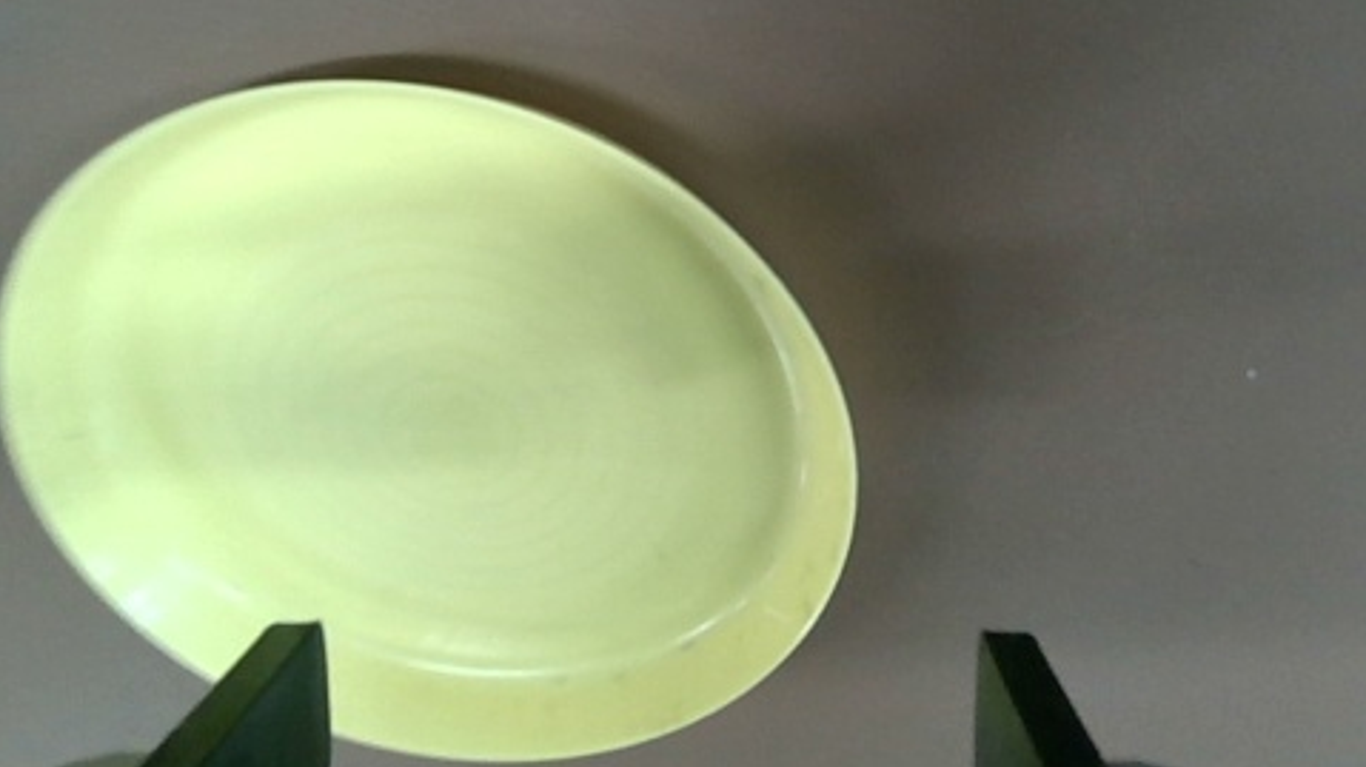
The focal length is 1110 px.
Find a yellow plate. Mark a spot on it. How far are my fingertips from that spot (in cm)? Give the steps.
Where the fingertips would meet: pixel (661, 654), depth ≈ 16.4 cm
Yellow plate: pixel (380, 360), depth ≈ 24.7 cm
Ahead = object depth - fingertip depth = 24.7 - 16.4 = 8.3 cm
Right of the fingertips ≈ -6.8 cm
Down from the fingertips ≈ -3.6 cm
Distance = √(ahead² + right² + down²) = √(8.3² + (-6.8)² + (-3.6)²) = 11.3 cm
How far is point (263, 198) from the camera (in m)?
0.227
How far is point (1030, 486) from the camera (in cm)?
25.6
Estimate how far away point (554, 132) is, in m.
0.210
